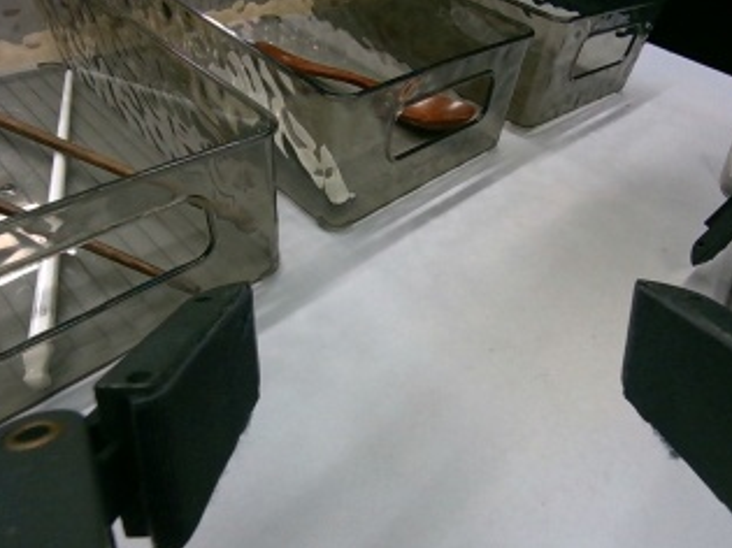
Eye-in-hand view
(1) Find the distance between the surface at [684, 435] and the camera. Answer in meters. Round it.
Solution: 0.08m.
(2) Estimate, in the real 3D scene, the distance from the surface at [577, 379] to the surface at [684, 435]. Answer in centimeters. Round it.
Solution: 14cm.
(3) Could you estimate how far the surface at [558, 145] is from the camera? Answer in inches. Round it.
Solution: 14in.
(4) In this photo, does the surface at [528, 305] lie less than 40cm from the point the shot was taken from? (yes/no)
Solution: Yes.
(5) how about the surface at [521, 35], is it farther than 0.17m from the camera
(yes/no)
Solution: Yes.
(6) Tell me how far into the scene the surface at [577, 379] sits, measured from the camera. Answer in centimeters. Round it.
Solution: 21cm.
